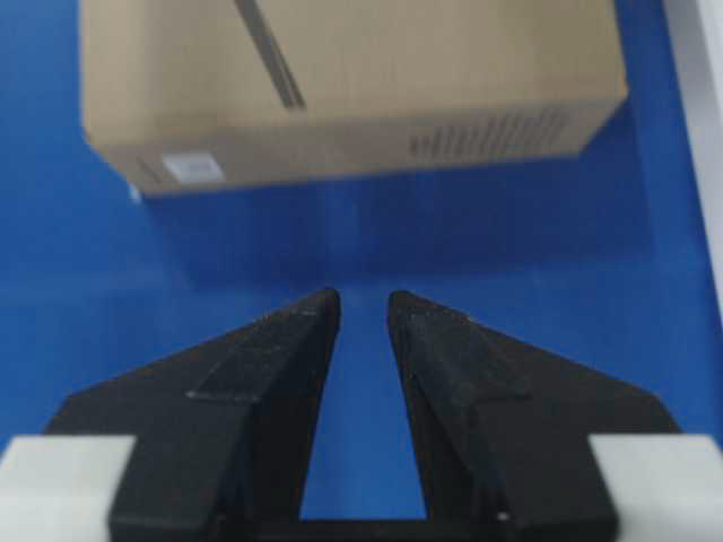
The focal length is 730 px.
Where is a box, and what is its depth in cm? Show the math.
Position in the image: (351, 80)
Edge pixels: (83, 97), (626, 97)
Size in the image = 626 - 83 = 543 px
Actual size ≈ 21.0 cm
Distance = focal length * actual size / size in the image = 730 * 21.0 / 543 = 28.2 cm
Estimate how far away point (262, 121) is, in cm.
28.0
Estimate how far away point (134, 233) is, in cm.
34.2
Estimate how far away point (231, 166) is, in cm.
31.8
